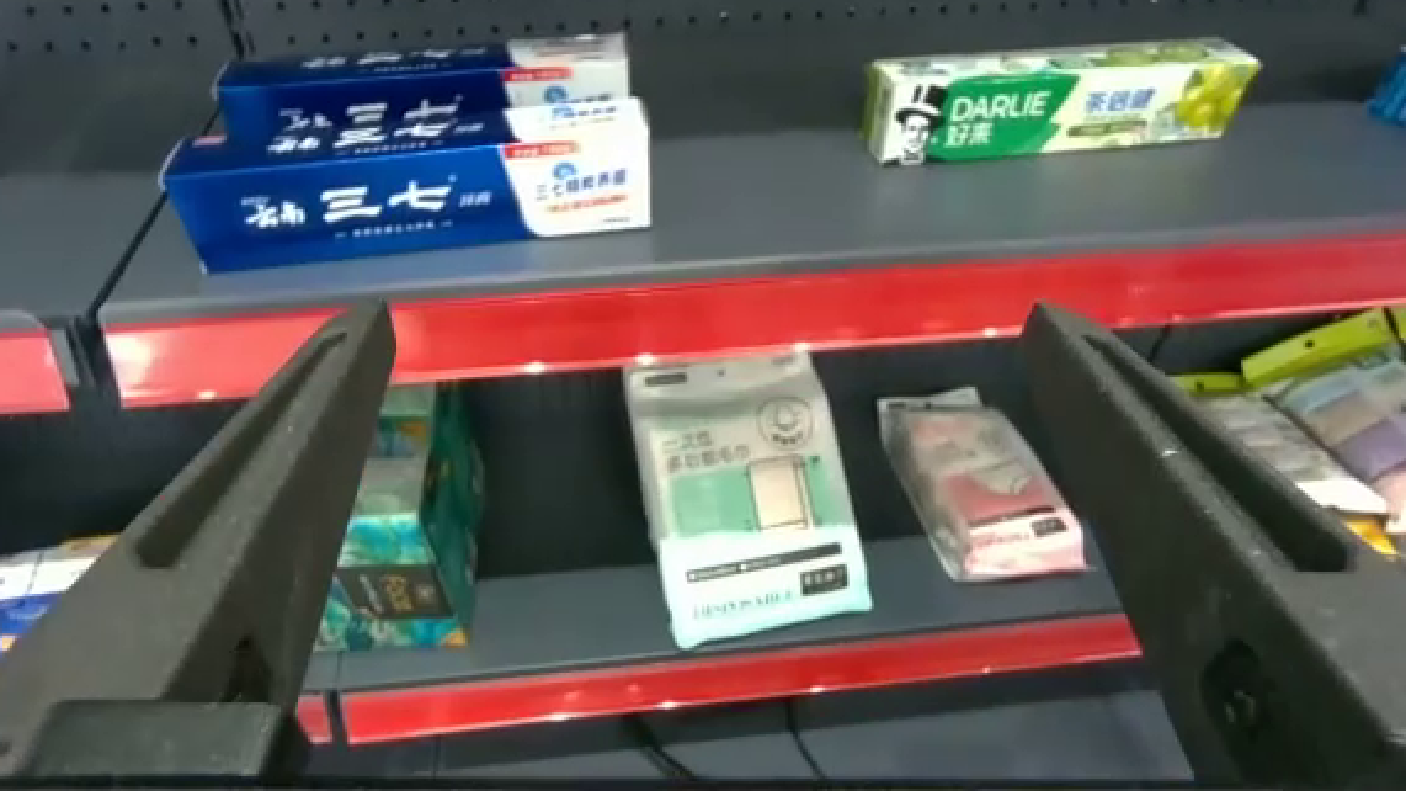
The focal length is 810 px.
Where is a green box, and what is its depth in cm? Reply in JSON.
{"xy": [1067, 104], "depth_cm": 46.4}
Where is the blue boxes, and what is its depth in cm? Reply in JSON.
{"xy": [409, 186], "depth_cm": 38.6}
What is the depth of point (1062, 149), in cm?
48.3
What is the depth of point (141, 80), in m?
0.585
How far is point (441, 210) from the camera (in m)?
0.397
